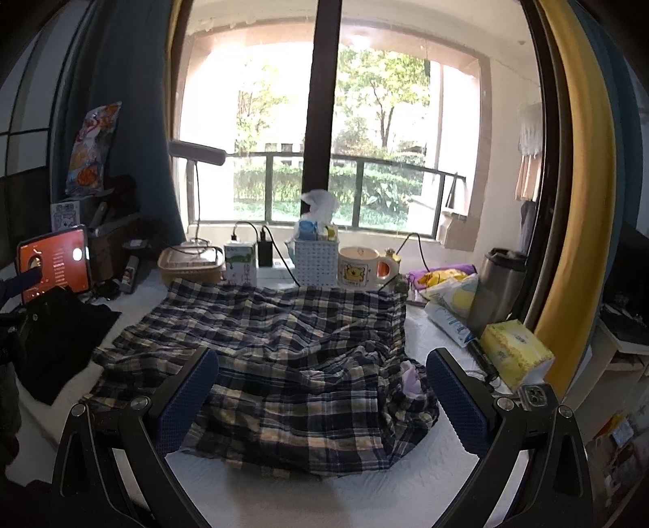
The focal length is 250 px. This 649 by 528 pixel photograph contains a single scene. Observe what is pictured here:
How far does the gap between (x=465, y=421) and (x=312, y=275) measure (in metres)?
0.513

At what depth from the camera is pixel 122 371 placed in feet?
0.771

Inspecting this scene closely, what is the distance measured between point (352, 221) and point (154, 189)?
183.0 cm

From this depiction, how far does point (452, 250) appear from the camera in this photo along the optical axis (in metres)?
2.048

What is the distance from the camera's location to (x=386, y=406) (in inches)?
9.66

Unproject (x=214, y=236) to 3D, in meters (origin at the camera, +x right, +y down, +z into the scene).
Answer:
(-0.988, -0.368, 2.130)

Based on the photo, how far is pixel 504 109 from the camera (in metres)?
1.300

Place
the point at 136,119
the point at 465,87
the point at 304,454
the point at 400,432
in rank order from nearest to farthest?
the point at 304,454 < the point at 400,432 < the point at 136,119 < the point at 465,87

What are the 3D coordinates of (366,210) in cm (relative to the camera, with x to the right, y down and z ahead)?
(39.2, -58.7, 214.9)

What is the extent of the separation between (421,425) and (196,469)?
0.813 feet

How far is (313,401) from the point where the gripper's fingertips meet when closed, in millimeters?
166

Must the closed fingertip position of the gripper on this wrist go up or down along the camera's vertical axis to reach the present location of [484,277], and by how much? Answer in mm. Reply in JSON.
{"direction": "up", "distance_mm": 36}

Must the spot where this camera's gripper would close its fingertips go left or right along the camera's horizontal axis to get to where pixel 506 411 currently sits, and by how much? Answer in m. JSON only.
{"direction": "right", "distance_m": 0.059}

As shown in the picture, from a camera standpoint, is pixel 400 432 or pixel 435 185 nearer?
pixel 400 432

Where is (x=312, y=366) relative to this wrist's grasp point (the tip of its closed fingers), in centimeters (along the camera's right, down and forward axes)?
(-1.5, 8.9, 20.6)

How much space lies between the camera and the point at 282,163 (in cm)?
195.8

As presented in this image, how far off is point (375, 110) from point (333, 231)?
1.910 meters

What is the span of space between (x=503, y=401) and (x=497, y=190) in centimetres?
227.9

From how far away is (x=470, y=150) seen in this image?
5.675ft

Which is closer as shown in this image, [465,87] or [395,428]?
[395,428]

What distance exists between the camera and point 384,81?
168.5 centimetres

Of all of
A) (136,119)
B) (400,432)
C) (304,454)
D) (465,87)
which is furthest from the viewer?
(465,87)

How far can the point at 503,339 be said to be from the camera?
12.57 inches

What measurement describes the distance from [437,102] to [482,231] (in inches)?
50.50

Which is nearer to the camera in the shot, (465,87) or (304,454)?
(304,454)

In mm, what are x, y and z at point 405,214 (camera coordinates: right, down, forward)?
(767, -576, 2174)

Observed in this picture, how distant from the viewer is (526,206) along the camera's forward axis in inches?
52.64
